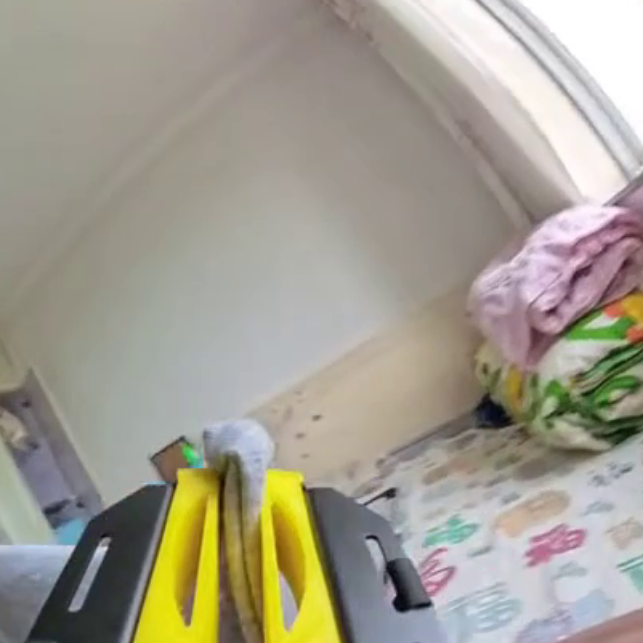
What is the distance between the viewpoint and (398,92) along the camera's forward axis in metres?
3.940

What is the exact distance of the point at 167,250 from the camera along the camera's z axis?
4335 millimetres

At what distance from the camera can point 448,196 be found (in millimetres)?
3800

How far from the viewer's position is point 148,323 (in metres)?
4.329

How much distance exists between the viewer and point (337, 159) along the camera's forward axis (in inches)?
158.20

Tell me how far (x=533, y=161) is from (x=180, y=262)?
3.064m

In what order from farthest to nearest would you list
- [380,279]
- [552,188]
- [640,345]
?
[380,279], [552,188], [640,345]

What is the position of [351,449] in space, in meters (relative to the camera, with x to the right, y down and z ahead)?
(0.280, 1.084, 3.850)

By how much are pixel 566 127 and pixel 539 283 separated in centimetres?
132.3

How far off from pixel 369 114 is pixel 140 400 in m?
3.425

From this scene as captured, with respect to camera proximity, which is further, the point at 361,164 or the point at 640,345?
the point at 361,164

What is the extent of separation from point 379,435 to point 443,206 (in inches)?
77.81

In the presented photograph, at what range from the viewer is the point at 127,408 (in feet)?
14.231

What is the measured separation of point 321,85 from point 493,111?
5.727 feet

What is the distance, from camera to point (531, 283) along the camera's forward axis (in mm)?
2144

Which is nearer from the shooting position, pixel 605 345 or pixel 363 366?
pixel 605 345

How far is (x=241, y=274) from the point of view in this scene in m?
4.142

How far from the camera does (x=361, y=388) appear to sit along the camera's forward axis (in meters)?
3.876

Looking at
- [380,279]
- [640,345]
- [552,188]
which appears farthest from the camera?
[380,279]

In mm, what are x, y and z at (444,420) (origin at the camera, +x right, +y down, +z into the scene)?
(1037, 771, 3702)

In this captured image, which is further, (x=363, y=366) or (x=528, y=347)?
(x=363, y=366)

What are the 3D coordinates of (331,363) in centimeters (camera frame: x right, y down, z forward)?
(8.5, 34.9, 394.3)

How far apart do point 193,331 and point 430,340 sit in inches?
83.67
